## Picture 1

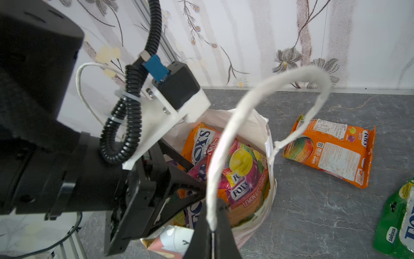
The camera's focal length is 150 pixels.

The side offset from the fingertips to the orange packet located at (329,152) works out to 25.7 centimeters to the right.
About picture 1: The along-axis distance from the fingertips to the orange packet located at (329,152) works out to 19.4 centimeters.
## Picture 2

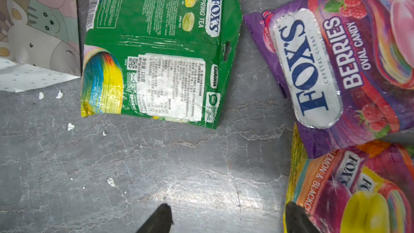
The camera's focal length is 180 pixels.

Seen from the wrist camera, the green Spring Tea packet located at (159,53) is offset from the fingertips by 6.1 centimeters to the left.
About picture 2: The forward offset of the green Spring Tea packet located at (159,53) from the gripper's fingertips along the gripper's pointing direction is 11.2 centimeters.
